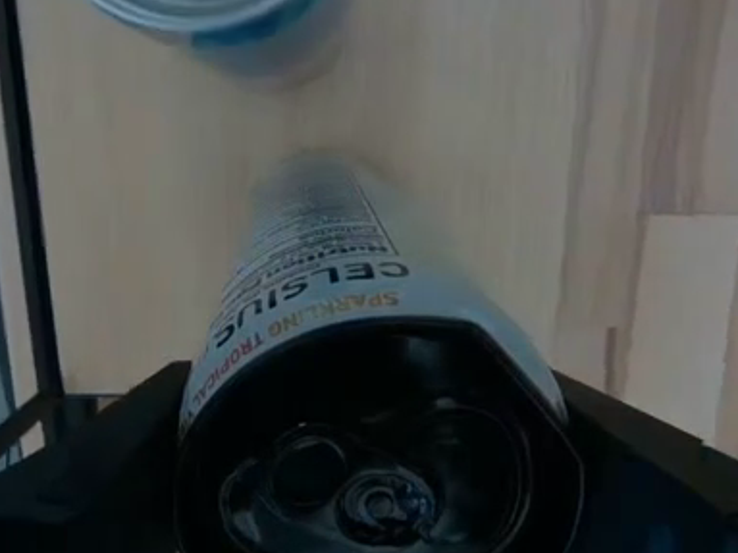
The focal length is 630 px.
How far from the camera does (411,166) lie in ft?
0.73

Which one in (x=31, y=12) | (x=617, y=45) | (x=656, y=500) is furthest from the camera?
(x=617, y=45)

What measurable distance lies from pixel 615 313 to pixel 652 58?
0.11 meters

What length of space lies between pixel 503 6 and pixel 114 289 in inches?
6.71

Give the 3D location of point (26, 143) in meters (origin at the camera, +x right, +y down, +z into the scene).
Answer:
(-0.133, -0.052, 0.232)

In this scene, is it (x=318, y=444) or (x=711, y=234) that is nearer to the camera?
(x=318, y=444)

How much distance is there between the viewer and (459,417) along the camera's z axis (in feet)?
0.27

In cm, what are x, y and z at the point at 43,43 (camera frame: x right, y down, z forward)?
(-11.4, -8.2, 21.0)

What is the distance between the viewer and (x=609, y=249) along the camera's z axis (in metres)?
0.28

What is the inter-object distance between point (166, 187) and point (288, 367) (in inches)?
6.35

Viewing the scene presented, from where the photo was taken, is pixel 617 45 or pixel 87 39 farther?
pixel 617 45

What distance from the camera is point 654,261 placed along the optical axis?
28.3 centimetres

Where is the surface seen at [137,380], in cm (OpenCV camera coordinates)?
(-9.0, 4.1, 23.6)

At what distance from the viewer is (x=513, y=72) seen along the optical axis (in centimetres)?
21.9

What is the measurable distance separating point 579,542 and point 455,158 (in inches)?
6.20

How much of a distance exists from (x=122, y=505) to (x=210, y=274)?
0.550ft

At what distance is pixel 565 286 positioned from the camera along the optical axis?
0.929 feet

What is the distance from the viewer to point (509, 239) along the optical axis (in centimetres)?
23.1

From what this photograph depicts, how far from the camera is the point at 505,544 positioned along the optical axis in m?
0.08

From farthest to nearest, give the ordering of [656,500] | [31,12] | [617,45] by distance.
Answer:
[617,45], [31,12], [656,500]

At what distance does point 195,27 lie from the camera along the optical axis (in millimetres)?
91

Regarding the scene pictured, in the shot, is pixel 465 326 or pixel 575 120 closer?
pixel 465 326

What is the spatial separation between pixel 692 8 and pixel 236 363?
10.26 inches
